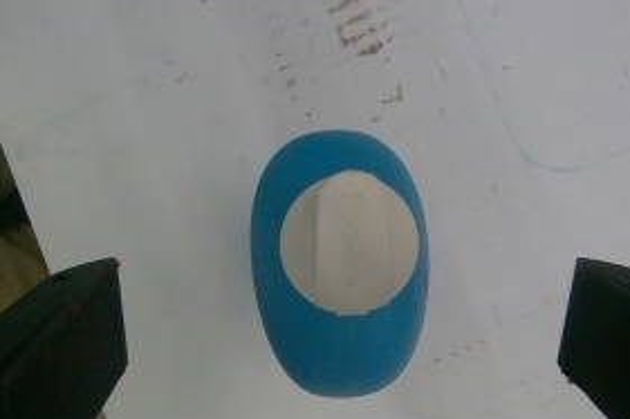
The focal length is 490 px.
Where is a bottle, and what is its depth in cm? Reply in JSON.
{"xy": [341, 346], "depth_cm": 13.5}
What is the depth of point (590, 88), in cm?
30.1
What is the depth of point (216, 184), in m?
0.305
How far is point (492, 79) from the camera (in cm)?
30.2
